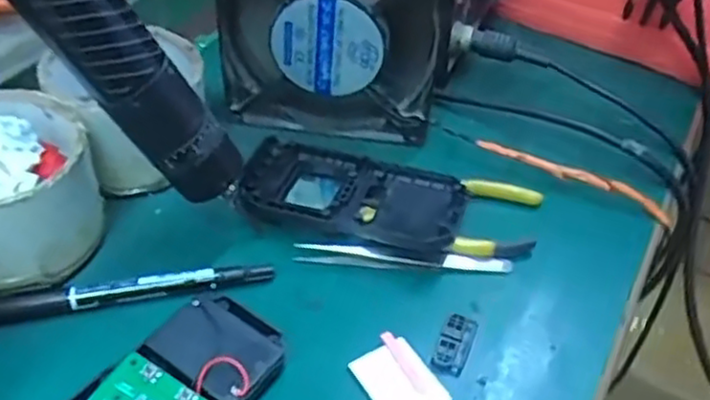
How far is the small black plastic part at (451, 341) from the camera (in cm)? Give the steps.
Endpoints: (464, 316), (444, 373)
True span ≈ 2.7 cm
Apparent span = √((464 − 444)² + (373 − 316)²) = 60 px
Focal length ≈ 710 px
Depth = focal length × true span / apparent span = 710 × 2.7 / 60 = 32.0 cm
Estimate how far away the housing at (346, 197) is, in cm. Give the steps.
Endpoints: (243, 172), (461, 220)
True span ≈ 11.7 cm
Apparent span = √((461 − 243)² + (220 − 172)²) = 223 px
Depth = focal length × true span / apparent span = 710 × 11.7 / 223 = 37.3 cm
